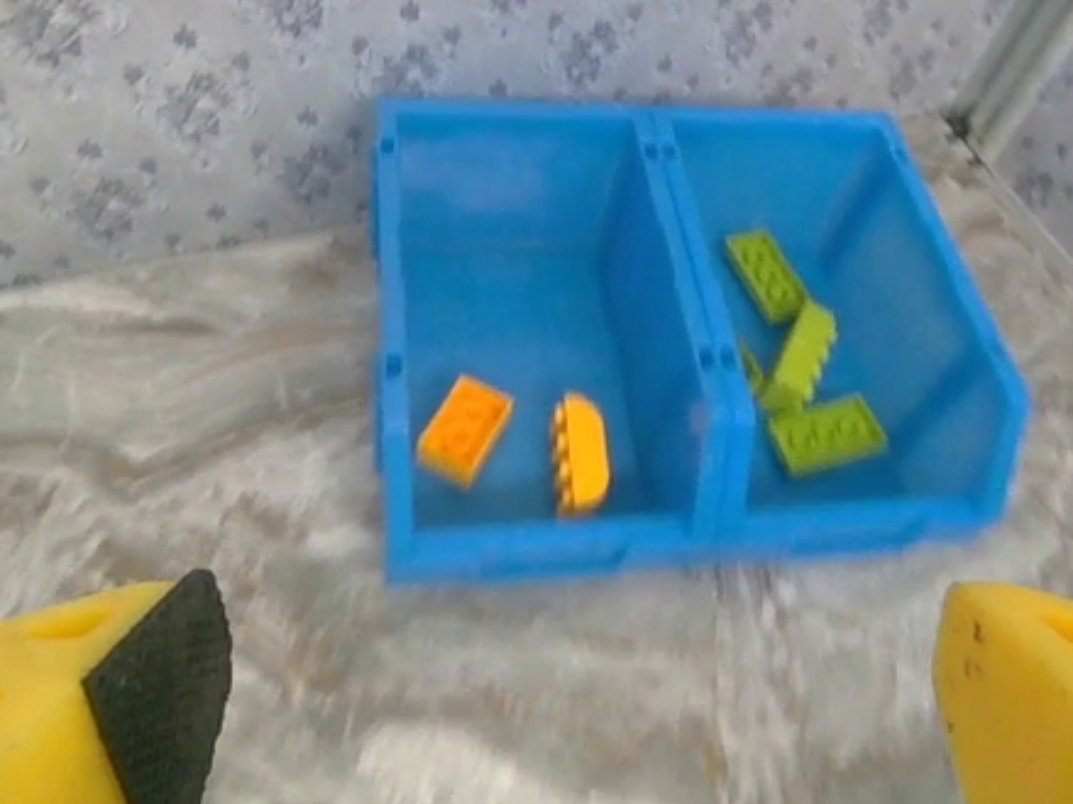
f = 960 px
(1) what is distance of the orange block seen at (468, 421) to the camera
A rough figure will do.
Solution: About 503 mm
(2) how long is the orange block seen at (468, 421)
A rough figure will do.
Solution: About 53 mm
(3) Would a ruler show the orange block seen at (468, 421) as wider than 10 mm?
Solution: Yes
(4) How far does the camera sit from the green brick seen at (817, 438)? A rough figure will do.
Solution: About 539 mm
